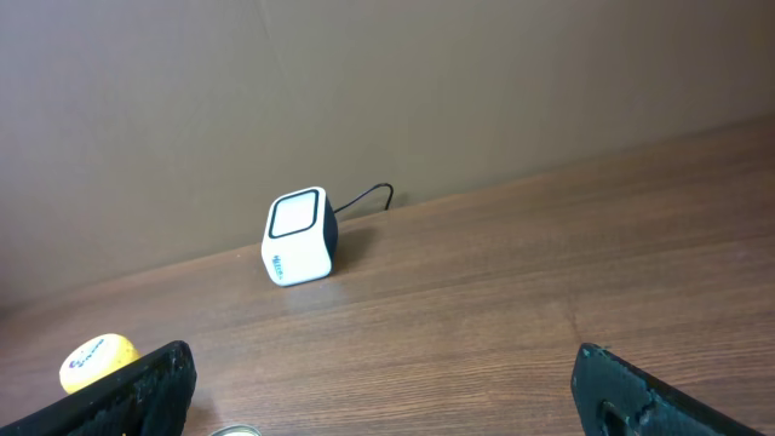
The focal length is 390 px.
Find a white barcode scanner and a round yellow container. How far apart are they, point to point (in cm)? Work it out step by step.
White barcode scanner: at (303, 231), depth ≈ 51.0 cm
Round yellow container: at (105, 353), depth ≈ 33.8 cm
Difference in the image plane ≈ 16.9 cm
Depth difference = 51.0 − 33.8 = 17.2 cm
Straight-line distance = √(difference in the image plane² + depth difference²) = √(16.9² + 17.2²) = 24.1 cm
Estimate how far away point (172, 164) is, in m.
0.663
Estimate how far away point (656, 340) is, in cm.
28.5
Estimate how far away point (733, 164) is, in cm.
45.4
